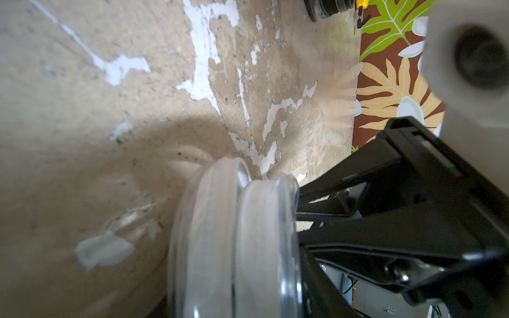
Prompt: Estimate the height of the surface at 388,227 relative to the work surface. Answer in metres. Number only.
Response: 0.08

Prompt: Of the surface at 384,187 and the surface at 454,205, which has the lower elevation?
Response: surface at 384,187

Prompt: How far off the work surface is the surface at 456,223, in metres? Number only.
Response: 0.10

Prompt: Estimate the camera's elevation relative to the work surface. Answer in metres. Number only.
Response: 0.07

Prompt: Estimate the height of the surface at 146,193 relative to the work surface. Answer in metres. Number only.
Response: 0.00

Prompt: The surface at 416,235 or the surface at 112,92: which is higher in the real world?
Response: surface at 416,235

